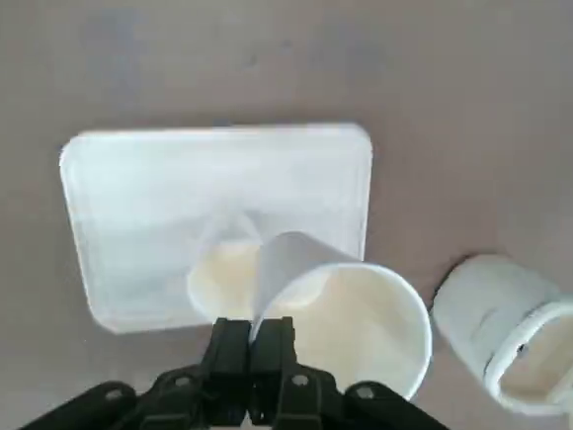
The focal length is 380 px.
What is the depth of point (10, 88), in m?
0.33
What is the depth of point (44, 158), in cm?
35.5
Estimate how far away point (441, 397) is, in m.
0.56
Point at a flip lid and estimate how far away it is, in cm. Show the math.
Position in the image: (513, 332)
Edge pixels: (483, 386), (545, 278)
Apparent size = √((545 − 483)² + (386 − 278)²) = 125 px
True size ≈ 13.2 cm
Depth = focal length × true size / apparent size = 380 × 13.2 / 125 = 40.1 cm
